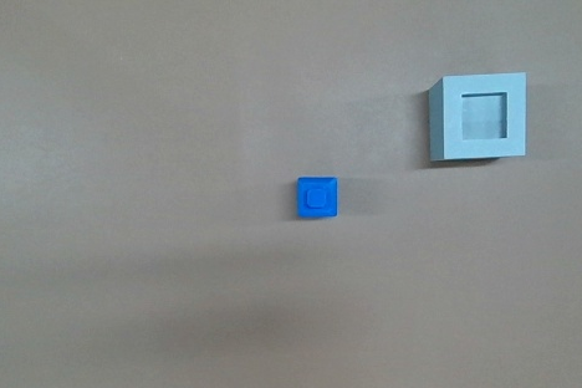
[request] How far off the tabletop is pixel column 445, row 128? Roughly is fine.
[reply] It's 3 inches up.
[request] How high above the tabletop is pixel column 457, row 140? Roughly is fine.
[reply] It's 3 inches up.
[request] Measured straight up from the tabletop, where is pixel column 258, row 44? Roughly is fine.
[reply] It's 0 inches up.
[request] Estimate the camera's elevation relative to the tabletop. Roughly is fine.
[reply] It's 25 inches up.
